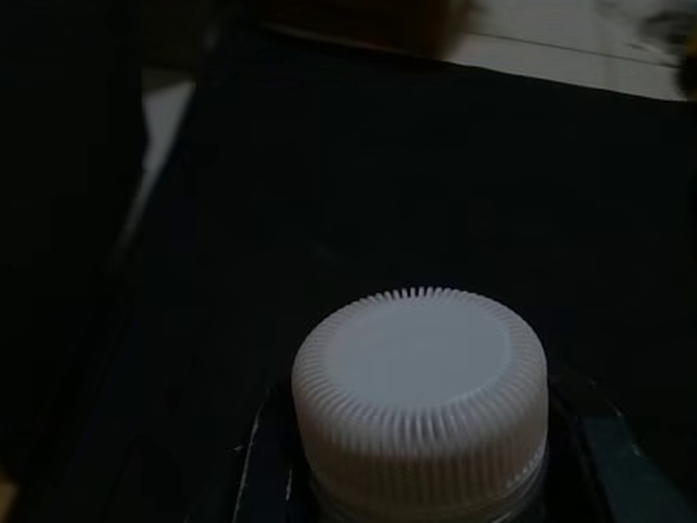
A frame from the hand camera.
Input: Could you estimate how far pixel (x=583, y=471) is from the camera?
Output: Estimated at 7.4cm.
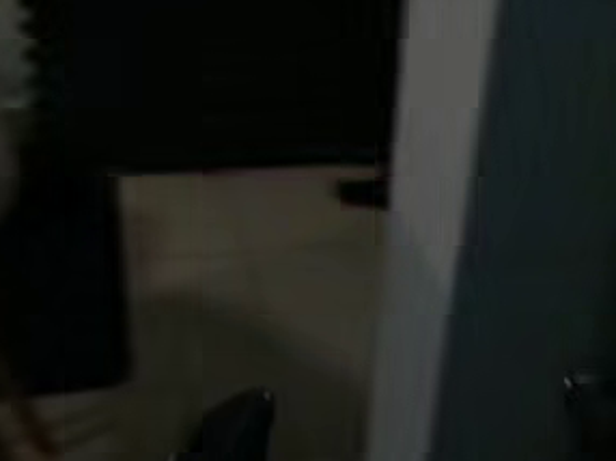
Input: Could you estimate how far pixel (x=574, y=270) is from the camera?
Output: Estimated at 56.1cm.
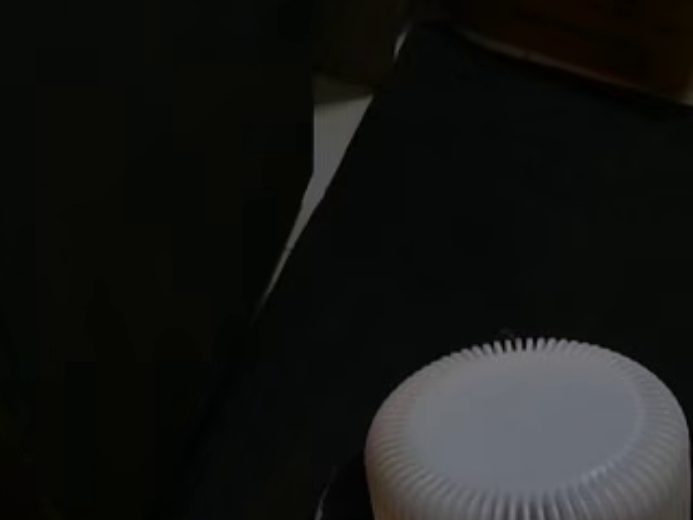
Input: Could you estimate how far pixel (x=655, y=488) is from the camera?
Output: Estimated at 6.8cm.
